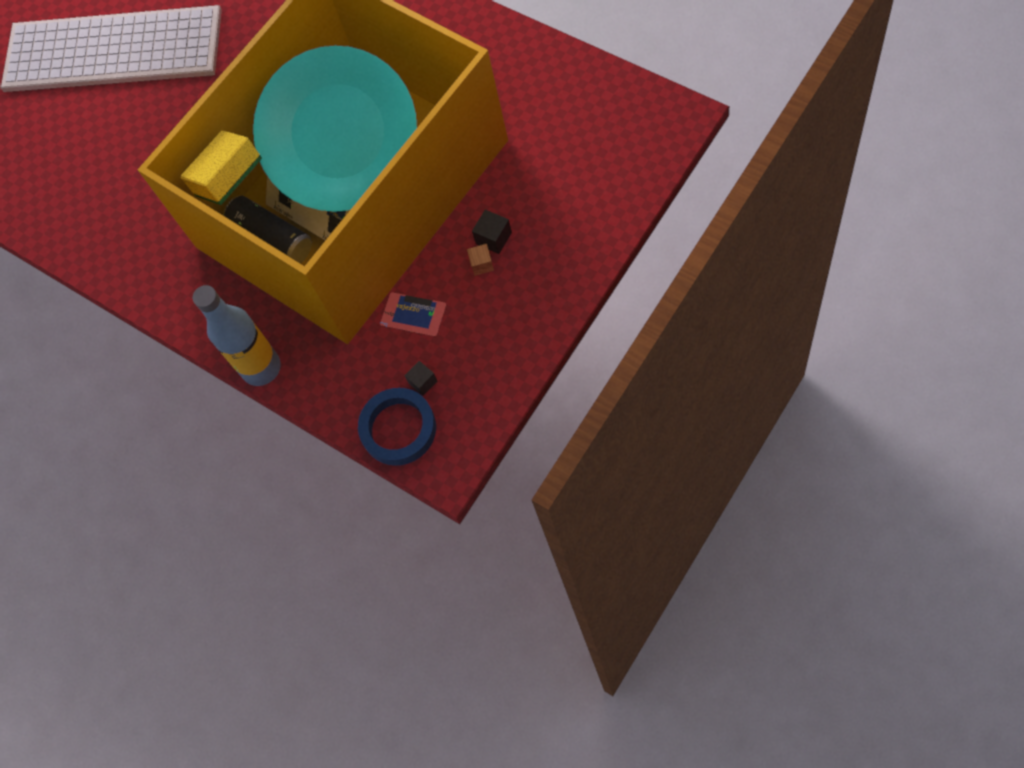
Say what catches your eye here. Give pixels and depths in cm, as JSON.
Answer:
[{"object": "card", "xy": [413, 314], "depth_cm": 179.8}, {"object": "can", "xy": [268, 228], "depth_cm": 181.9}]

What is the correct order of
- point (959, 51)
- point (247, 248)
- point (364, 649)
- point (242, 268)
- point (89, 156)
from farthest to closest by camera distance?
point (959, 51), point (364, 649), point (89, 156), point (242, 268), point (247, 248)

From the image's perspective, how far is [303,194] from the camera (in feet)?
5.733

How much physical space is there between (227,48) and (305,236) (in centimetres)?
41.9

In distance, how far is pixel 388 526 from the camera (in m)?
2.564

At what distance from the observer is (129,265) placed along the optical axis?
6.204 ft

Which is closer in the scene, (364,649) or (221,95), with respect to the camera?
(221,95)

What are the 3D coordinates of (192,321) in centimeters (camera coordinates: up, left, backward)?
(9.2, 47.1, -184.1)

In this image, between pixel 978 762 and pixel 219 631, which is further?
pixel 219 631

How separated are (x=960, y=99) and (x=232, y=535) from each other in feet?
6.060

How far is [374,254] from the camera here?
1.720 metres

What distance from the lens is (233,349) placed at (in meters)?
1.670

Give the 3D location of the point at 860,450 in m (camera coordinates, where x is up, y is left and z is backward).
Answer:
(-0.133, -0.697, -2.500)

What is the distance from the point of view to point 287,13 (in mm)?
1768

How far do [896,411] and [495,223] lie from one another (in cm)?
111.8

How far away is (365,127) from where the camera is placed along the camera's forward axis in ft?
5.759

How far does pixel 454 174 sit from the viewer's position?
5.900 ft

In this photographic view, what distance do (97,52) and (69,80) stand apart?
0.065 m
